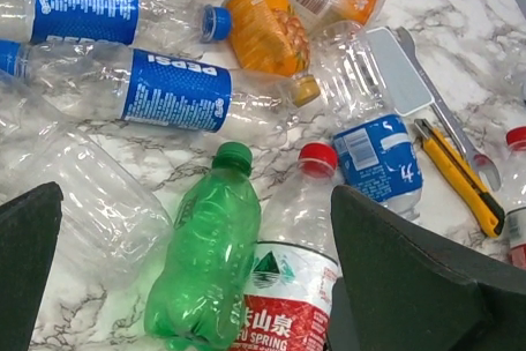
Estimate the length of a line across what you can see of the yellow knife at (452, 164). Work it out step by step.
True span: about 14.2 cm
Edges: (419, 119), (501, 231)
Apparent span = sqrt((501 - 419)^2 + (231 - 119)^2) = 139 px
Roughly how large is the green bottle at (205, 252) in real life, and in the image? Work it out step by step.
True span: about 15.3 cm
Edges: (188, 347), (226, 144)
Apparent span = sqrt((226 - 188)^2 + (347 - 144)^2) = 207 px
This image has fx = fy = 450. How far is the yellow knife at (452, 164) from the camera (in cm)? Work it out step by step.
Distance from the camera = focal length * true span / apparent span = 450 * 14.2 / 139 = 46.0 cm
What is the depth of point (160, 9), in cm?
37.5
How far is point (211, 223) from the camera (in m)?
0.300
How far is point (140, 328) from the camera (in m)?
0.306
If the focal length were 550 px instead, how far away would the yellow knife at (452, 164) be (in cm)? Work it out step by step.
Distance from the camera = focal length * true span / apparent span = 550 * 14.2 / 139 = 56.2 cm
